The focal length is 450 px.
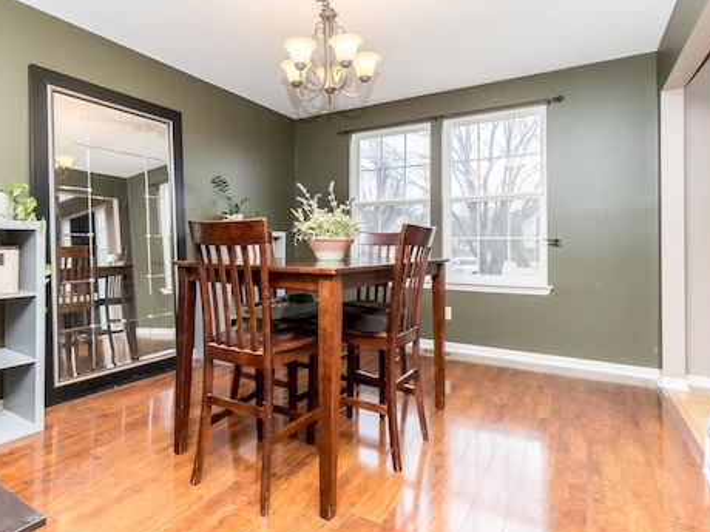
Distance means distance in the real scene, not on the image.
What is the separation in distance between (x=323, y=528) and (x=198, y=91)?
3.48m

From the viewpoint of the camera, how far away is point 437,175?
4317 millimetres

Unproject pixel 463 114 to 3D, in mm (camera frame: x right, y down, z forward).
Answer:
(981, -1398, 4179)

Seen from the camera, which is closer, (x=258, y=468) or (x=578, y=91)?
(x=258, y=468)

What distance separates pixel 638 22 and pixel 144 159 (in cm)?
355

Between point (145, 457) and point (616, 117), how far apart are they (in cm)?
396

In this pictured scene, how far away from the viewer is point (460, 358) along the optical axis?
4.08 m

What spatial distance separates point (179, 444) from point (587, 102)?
3824 mm

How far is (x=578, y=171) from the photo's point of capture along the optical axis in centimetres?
381

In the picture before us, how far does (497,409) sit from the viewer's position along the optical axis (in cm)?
288

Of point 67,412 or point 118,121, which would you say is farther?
point 118,121

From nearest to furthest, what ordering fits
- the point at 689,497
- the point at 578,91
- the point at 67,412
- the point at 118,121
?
the point at 689,497 → the point at 67,412 → the point at 118,121 → the point at 578,91

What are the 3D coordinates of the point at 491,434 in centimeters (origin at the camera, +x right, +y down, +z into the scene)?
(70, 88, 251)

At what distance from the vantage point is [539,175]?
3968 millimetres

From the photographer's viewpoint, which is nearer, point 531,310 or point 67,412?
point 67,412

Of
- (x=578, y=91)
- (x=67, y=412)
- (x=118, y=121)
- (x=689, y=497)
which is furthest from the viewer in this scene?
(x=578, y=91)

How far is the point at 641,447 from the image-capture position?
7.92 feet

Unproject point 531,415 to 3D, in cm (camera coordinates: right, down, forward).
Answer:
(102, 87, 280)

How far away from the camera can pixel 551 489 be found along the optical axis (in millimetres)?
1991

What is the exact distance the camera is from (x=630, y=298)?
3682 mm

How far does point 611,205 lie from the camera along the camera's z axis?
12.1 feet

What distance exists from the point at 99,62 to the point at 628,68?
3.94 metres

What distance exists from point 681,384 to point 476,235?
1.79 meters
